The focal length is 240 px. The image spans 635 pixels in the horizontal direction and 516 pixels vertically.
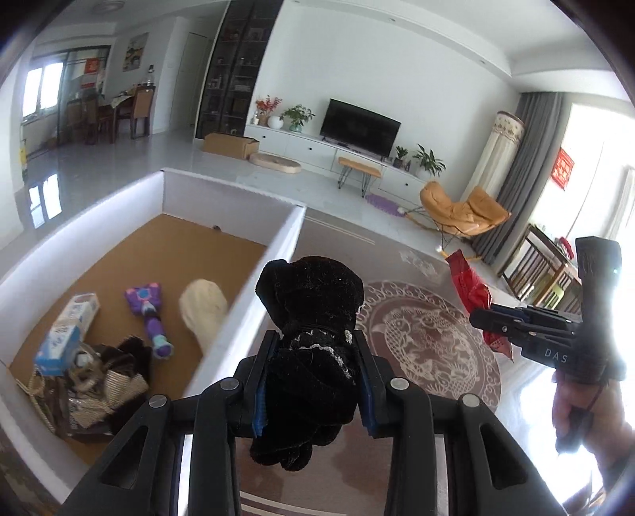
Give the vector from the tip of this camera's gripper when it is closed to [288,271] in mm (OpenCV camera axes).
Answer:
(-12, -37, 1)

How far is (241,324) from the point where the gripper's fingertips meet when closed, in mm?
87

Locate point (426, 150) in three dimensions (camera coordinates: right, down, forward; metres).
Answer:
(1.432, -1.553, 2.502)

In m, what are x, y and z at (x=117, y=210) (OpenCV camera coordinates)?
(-0.330, -0.109, 0.308)

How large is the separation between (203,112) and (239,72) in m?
0.788

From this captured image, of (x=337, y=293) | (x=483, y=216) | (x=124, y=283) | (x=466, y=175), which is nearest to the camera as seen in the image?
(x=337, y=293)

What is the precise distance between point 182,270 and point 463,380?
496mm

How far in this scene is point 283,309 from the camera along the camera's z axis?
125 mm

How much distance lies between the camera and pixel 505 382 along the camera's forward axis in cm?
34.1

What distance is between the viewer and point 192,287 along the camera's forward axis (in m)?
0.292

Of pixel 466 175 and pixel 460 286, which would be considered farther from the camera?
pixel 466 175

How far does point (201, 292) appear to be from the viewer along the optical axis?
0.953ft

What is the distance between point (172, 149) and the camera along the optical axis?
8.347ft

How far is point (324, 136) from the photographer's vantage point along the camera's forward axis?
2705mm

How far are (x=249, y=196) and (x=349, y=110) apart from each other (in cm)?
280.6

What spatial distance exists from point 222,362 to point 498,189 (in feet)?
10.645

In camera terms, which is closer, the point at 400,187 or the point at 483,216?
the point at 483,216

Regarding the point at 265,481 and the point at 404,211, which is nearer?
the point at 265,481

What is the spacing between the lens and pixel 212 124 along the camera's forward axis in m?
2.769

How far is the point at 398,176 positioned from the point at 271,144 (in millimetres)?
1626

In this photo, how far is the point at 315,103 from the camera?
2.495 m

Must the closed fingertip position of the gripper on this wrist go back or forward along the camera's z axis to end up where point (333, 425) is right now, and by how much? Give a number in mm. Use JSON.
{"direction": "back", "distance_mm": 46}

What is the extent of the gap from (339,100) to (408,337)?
304.5 cm

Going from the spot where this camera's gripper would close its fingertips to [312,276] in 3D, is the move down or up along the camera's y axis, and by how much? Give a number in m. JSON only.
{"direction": "up", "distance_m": 0.034}

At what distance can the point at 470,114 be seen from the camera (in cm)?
208.8

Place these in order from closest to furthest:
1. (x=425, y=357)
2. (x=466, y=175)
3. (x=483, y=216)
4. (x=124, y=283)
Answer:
(x=124, y=283), (x=425, y=357), (x=483, y=216), (x=466, y=175)

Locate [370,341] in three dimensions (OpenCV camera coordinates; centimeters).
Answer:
(8.8, 10.0, 35.2)
